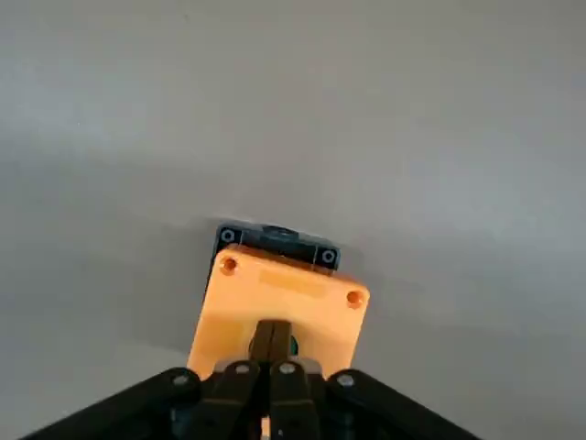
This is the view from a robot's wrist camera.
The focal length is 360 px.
Query: Tell me the distance from the viewpoint to the orange button box at 279,307. Measure in centimetres. Answer in a sentence.
Result: In this image, the depth of the orange button box at 279,307 is roughly 16.7 cm.
Query: Work out how far point 103,63 is from the camera's viewpoint. Measure in centimetres. Answer in a sentence.
Result: From where the picture was taken, point 103,63 is about 21.2 cm away.
Query: camera to point 141,52 distance pls
Measure in centimetres. Answer in a sentence.
Result: Point 141,52 is at a depth of 21.2 cm.
Query: the depth at point 561,287? Measure in centimetres. Answer in a sentence.
Result: Relative to the camera, point 561,287 sits at a depth of 23.8 cm.
